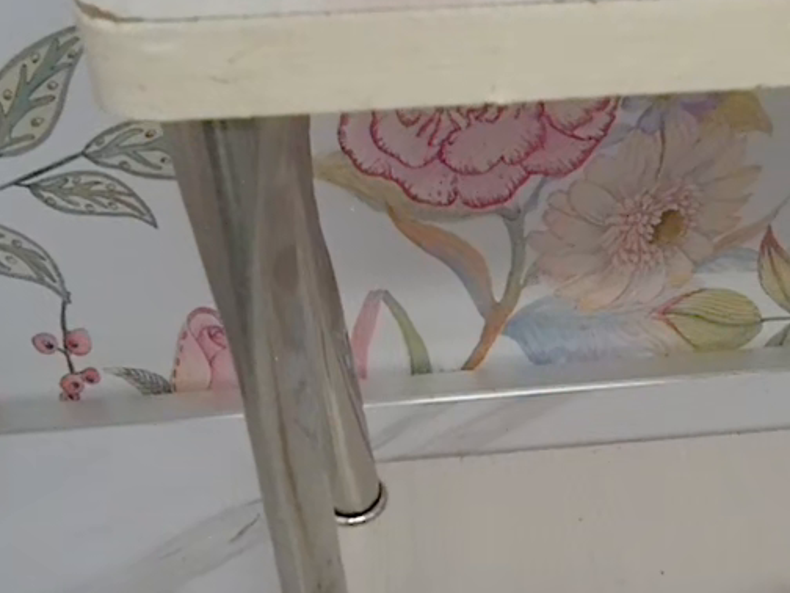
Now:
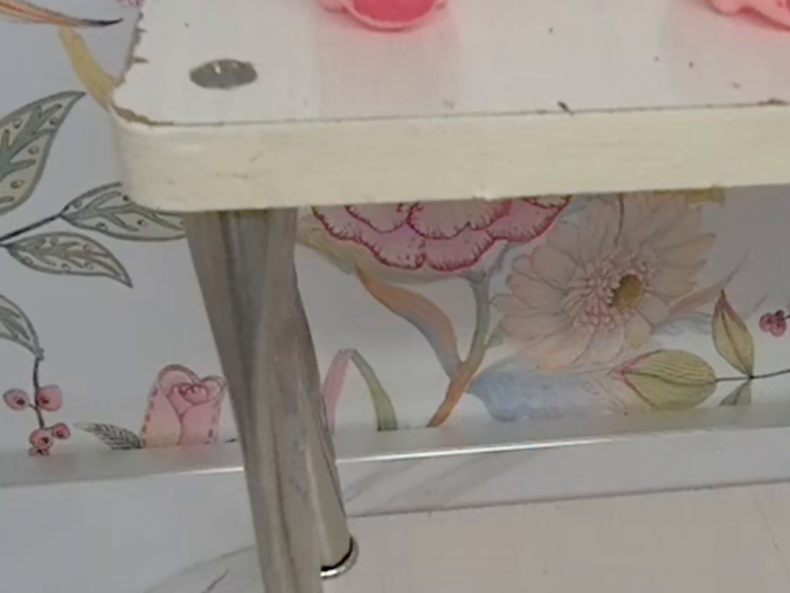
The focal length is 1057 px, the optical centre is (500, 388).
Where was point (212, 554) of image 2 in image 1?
[241, 500]
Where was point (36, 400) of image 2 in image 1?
[65, 344]
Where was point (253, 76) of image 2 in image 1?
out of view
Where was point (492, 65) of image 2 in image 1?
out of view
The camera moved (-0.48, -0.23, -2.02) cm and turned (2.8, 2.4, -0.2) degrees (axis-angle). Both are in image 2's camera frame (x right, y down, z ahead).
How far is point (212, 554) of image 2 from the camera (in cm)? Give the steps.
In image 1: (241, 500)
Lens distortion: small, but non-square pixels can throw off triangulation
Depth ≈ 57.5 cm
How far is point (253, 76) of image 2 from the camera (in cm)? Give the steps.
In image 1: out of view, so can't triangulate
Depth ≈ 19.0 cm
